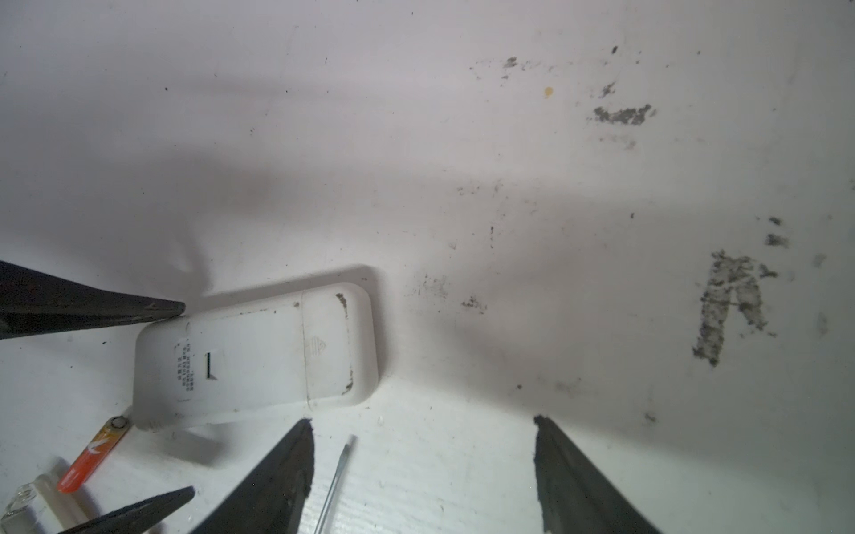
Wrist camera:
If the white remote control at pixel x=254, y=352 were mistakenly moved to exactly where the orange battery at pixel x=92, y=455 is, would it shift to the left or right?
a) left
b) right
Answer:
a
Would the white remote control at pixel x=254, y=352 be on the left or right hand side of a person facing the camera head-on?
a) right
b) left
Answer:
a
